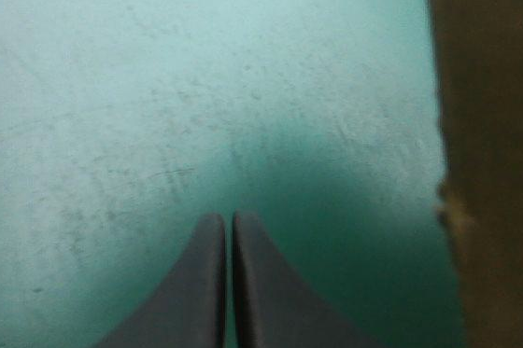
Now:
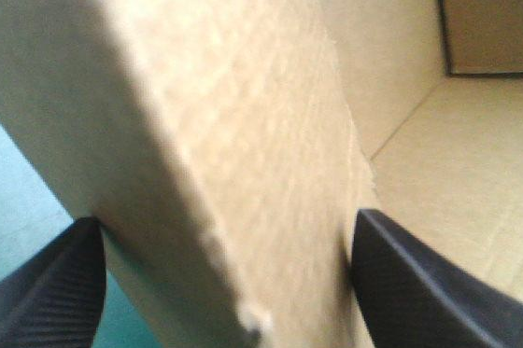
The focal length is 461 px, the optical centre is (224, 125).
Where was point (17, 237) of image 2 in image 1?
[59, 126]
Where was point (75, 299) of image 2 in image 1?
on the gripper
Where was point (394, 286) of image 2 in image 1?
on the gripper
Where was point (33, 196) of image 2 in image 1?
[82, 83]
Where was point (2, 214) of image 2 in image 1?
[44, 96]
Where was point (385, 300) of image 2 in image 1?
on the gripper
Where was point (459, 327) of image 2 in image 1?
on the gripper
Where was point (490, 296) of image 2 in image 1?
on the gripper
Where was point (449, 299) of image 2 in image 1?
on the gripper
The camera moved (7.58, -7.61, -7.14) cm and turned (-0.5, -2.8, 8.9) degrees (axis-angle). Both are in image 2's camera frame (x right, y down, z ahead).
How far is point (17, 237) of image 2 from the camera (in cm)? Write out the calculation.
Match in image 1: (59, 126)
Lens distortion: small
With the camera's turn undone = (59, 126) rotated by (0.5, 2.8, -8.9) degrees = (86, 145)
Disparity in y = 145 - 237 = -92 px
Pixels from centre = 145 - 125 = 20 px
Depth = (focal length * move down - pixels from centre * move ahead) / disparity = (461 * (-7.61) - 20 * (-7.14)) / (-92) = (-3508.21 - (-142.8)) / (-92) = -3365.41 / (-92) = 36.6 cm
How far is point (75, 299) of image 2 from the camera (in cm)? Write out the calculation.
Match in image 1: it moves with the camera, so can't triangulate
Depth ~ 9.7 cm
